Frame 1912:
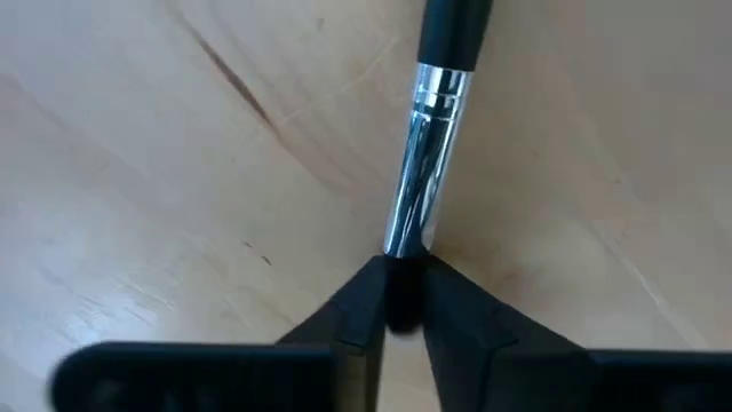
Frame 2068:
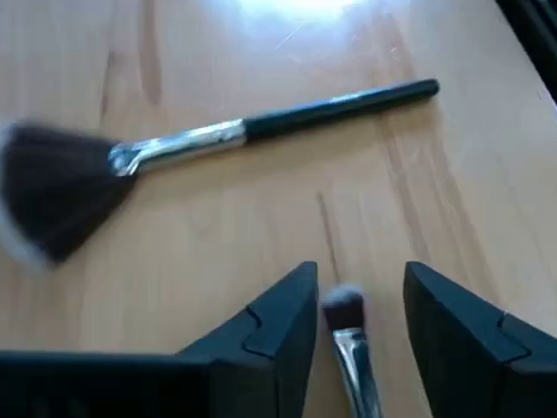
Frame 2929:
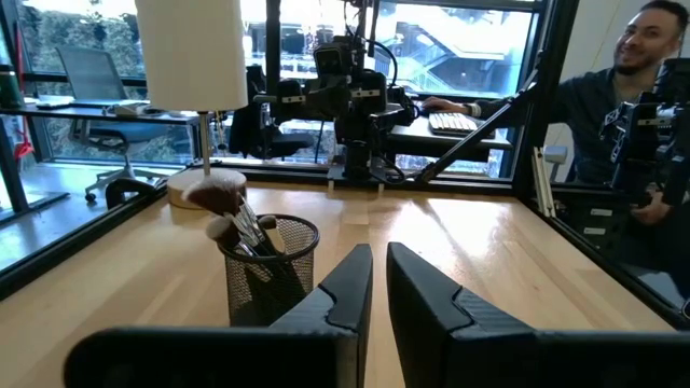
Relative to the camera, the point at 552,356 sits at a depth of 34 millimeters.
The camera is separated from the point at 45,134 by 3487 millimeters.
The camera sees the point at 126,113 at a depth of 2054 millimeters.
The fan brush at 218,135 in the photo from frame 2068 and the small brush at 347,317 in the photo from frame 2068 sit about 66 millimeters from each other.
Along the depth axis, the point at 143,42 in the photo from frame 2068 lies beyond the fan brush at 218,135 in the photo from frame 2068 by 21 millimeters.
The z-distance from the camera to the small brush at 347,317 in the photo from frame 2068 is 101 millimeters.
